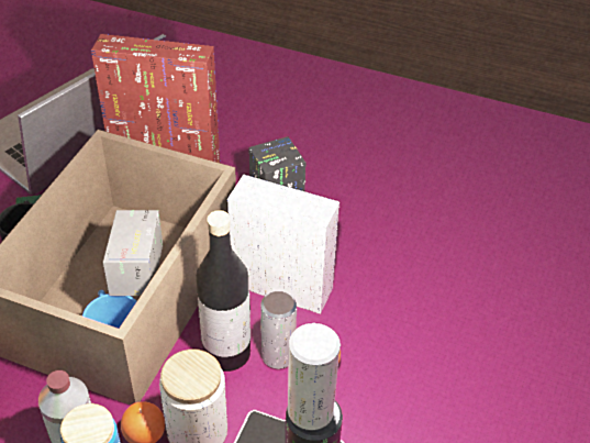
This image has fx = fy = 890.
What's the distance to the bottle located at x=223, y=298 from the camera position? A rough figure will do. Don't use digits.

Four feet.

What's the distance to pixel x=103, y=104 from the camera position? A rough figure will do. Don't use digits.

Five feet.

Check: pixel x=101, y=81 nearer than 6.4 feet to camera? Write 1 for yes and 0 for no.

1

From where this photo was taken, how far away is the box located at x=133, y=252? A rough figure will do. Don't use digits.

Four feet.

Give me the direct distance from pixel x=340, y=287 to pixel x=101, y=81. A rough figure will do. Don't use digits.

Two feet.

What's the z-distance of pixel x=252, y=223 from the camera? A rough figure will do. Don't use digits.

Five feet.

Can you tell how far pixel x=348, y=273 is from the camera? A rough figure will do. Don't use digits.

Five feet.

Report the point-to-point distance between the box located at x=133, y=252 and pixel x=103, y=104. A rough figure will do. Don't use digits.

One foot.

